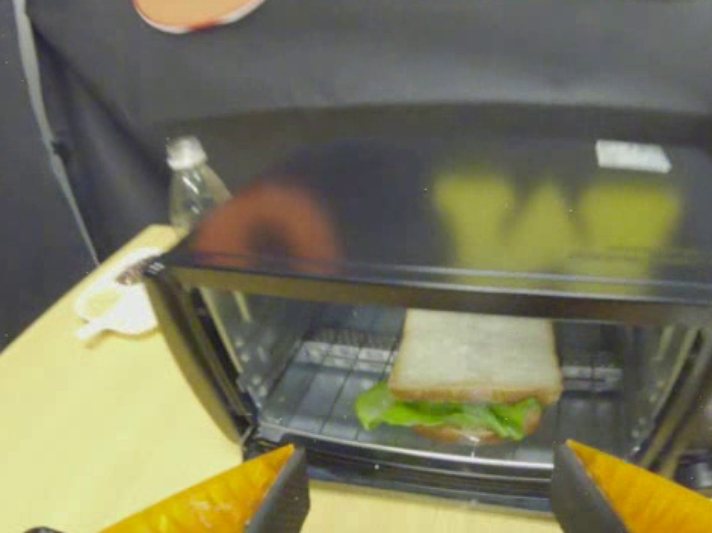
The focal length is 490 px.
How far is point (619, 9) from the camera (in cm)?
46.3
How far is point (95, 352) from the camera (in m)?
0.470
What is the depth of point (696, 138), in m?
0.524
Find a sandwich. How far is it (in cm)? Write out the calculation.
Position in the image: (470, 388)
Endpoints: (391, 372), (561, 384)
Size in pixels = √((561 − 391)² + (384 − 372)²) = 170 px
True size ≈ 11.4 cm
Depth = focal length × true size / size in pixels = 490 × 11.4 / 170 = 32.9 cm
